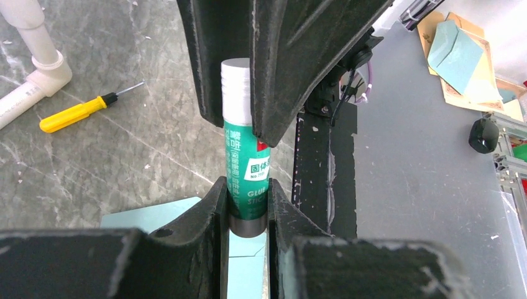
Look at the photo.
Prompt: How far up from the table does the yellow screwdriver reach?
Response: 1.8 centimeters

